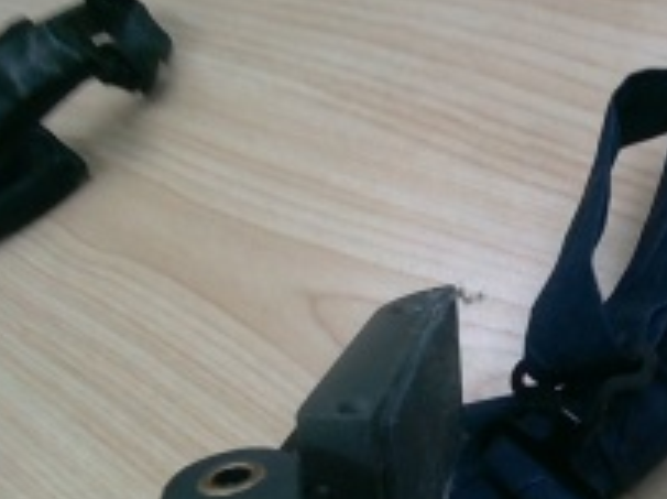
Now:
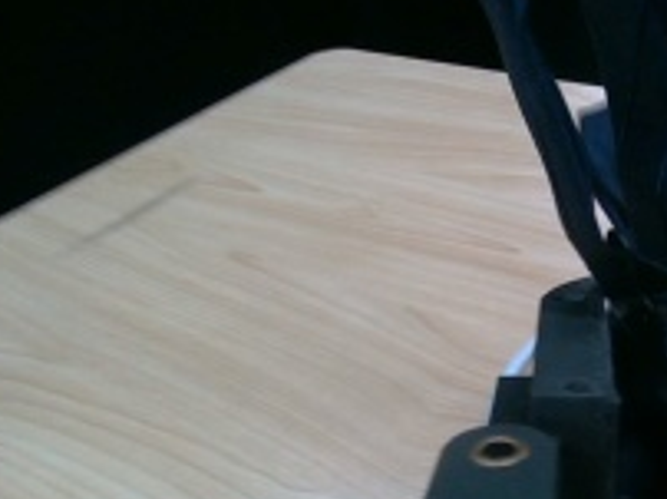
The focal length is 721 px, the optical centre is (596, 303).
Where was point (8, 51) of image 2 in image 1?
out of view
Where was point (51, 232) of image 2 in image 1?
out of view
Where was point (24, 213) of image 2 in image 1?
out of view
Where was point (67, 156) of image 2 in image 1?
out of view
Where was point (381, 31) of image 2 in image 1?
out of view
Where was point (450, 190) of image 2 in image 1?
out of view
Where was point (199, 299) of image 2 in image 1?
out of view
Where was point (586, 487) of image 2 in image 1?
on the gripper
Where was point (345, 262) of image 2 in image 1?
out of view
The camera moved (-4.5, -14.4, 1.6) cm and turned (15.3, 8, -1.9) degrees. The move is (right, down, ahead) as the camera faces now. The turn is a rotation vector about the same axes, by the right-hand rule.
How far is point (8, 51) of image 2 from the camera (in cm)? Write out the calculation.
Match in image 1: out of view, so can't triangulate
Depth ≈ 91.4 cm
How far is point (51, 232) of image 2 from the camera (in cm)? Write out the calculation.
Match in image 1: out of view, so can't triangulate
Depth ≈ 40.3 cm
